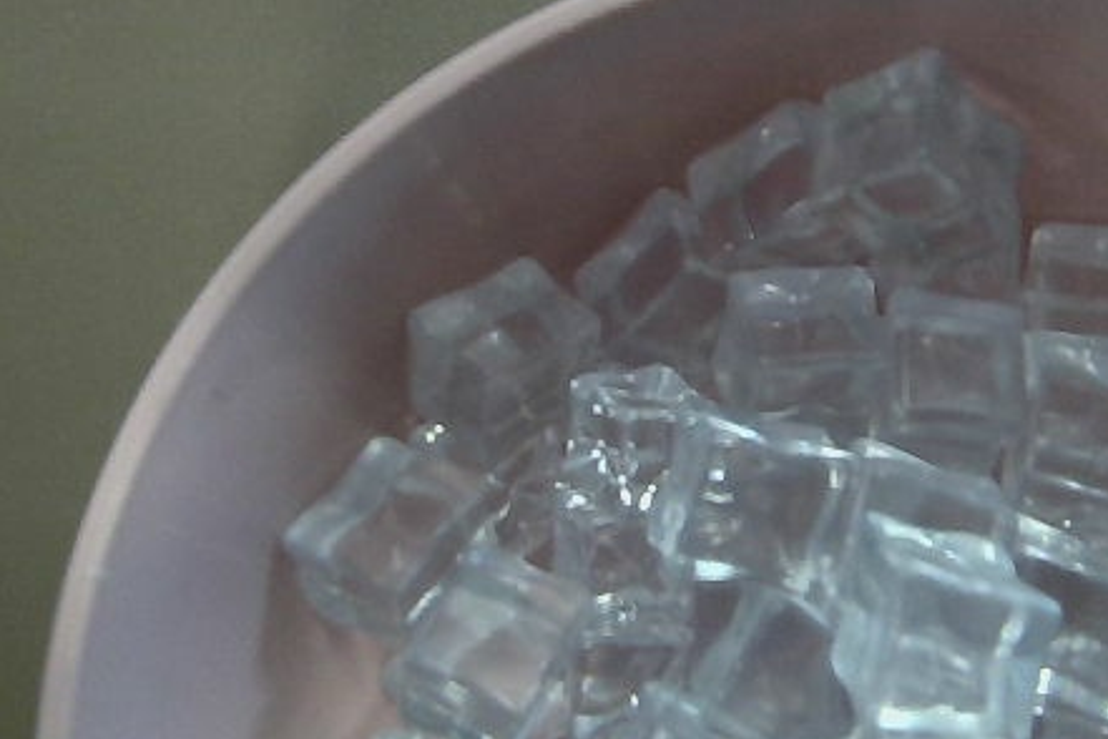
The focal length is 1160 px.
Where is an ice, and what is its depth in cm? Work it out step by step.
Position in the image: (378, 539)
Endpoints: (320, 609), (441, 456)
Size in the image = √((441 − 320)² + (609 − 456)²) = 195 px
Actual size ≈ 2.9 cm
Distance = focal length × actual size / size in the image = 1160 × 2.9 / 195 = 17.3 cm
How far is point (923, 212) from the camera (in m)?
0.170
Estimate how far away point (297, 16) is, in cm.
23.2
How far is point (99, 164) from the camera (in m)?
0.231
